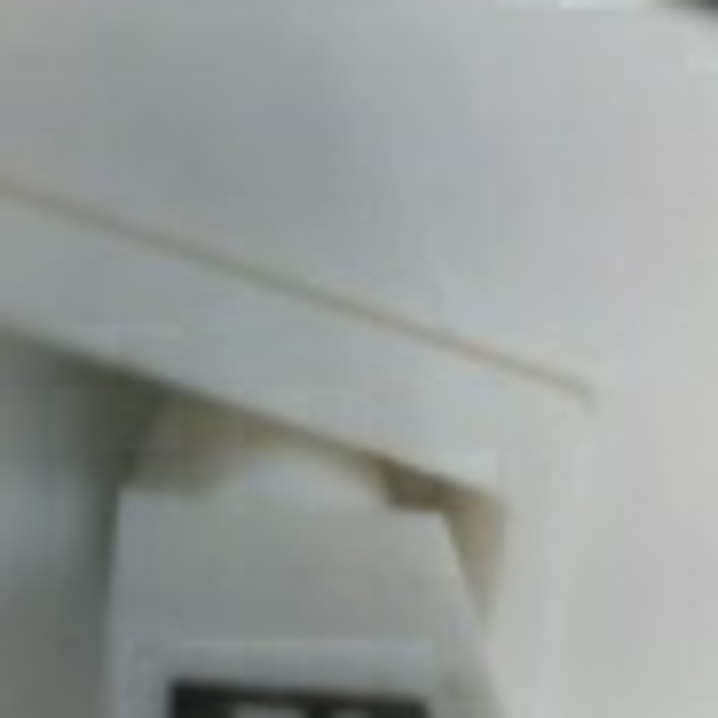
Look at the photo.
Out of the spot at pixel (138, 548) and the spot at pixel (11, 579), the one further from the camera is the spot at pixel (11, 579).
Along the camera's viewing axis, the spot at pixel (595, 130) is 115 mm out.
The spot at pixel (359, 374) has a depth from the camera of 115 mm.
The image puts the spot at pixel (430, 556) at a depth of 113 mm.
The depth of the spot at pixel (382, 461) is 118 mm.
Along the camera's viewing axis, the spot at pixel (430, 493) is 119 mm out.
